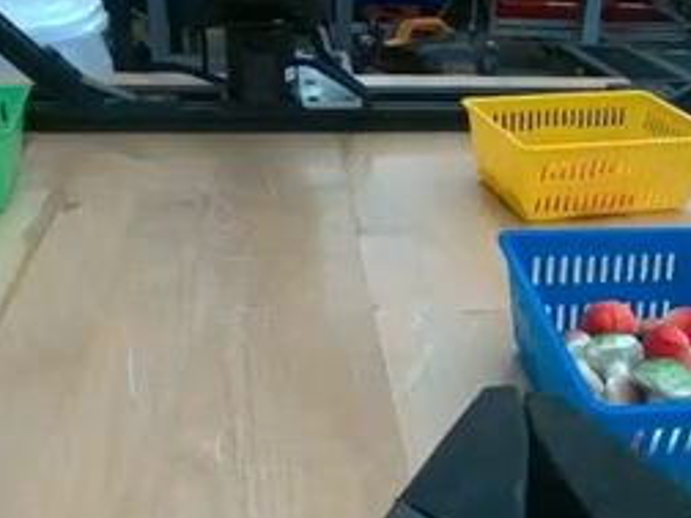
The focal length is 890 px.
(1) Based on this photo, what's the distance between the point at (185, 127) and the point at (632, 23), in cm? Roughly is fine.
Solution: Just about 352 centimetres.
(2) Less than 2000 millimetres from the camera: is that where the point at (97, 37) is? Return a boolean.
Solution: False
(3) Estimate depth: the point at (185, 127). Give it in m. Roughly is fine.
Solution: I'd estimate 0.74 metres.
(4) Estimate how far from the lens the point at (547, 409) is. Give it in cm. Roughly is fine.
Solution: Its depth is about 10 centimetres.
